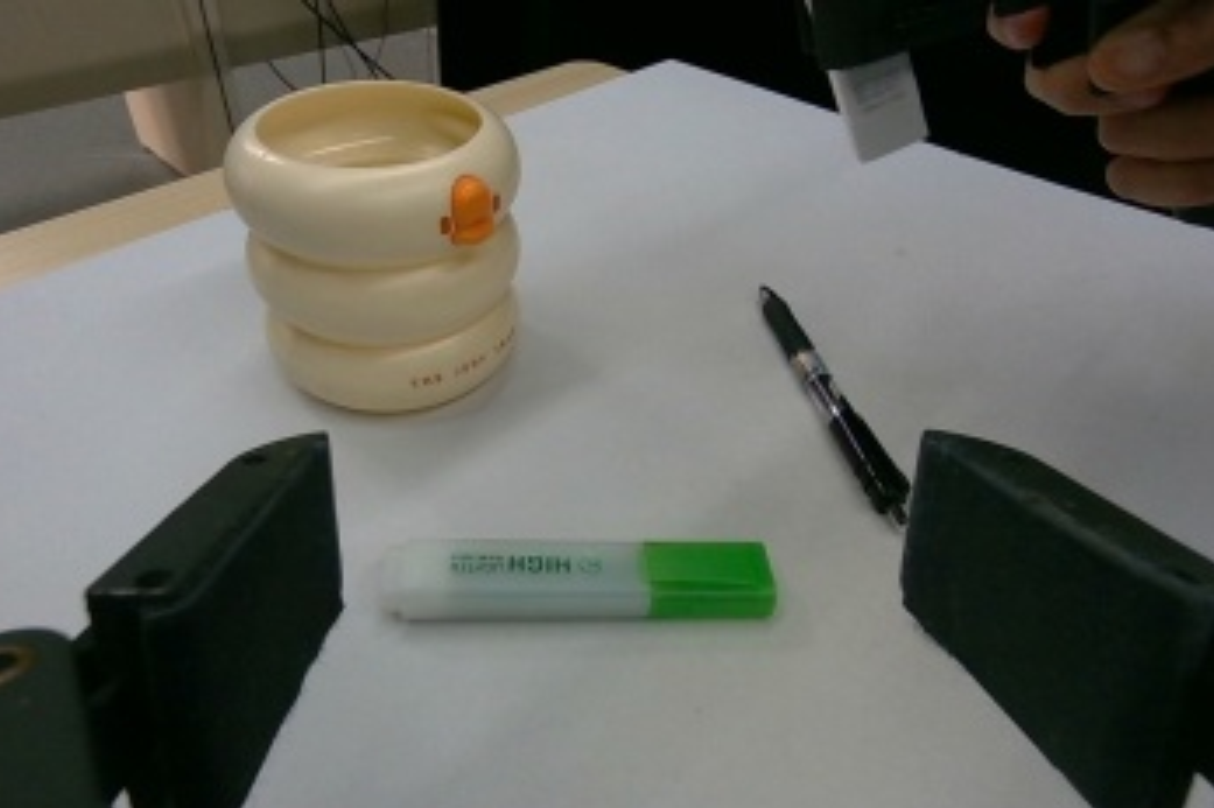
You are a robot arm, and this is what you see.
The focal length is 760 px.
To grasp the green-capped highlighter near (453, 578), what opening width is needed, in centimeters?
Roughly 2.2 cm.
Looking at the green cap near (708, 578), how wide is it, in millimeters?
It measures about 23 mm.
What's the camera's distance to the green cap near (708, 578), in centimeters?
I'd say 23.1 cm.
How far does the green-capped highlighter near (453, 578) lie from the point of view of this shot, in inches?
It's 9.0 in away.
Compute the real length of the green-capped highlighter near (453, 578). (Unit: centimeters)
11.8 cm end to end.
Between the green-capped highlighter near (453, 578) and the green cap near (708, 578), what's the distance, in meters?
Looks like 0.077 m.
